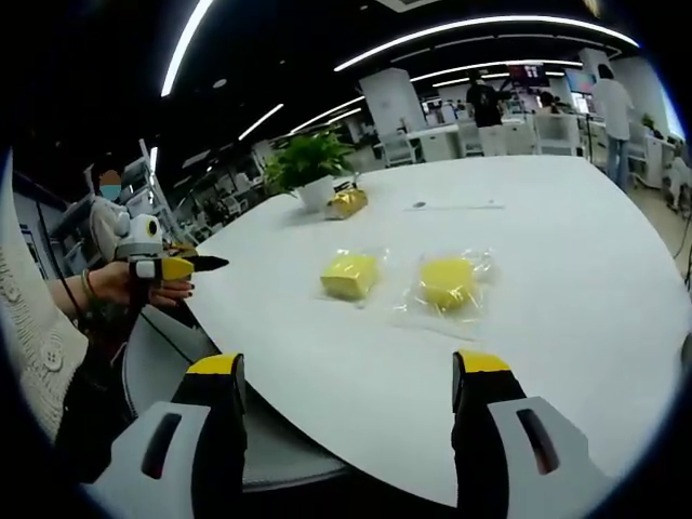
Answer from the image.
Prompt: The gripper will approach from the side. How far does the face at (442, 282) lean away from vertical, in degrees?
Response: Approximately 81°.

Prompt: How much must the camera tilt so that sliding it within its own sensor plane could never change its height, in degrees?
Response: Approximately 62°.

